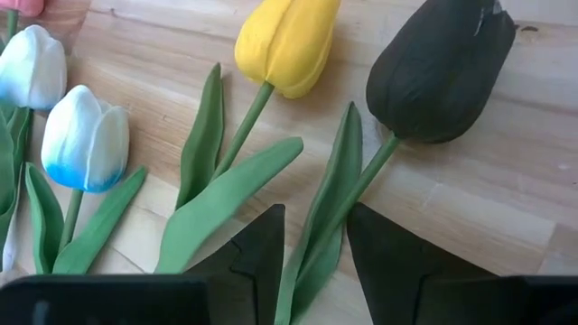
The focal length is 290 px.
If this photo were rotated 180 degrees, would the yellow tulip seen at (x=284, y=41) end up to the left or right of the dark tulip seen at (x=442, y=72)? right
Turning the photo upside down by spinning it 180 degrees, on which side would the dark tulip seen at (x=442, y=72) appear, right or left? left
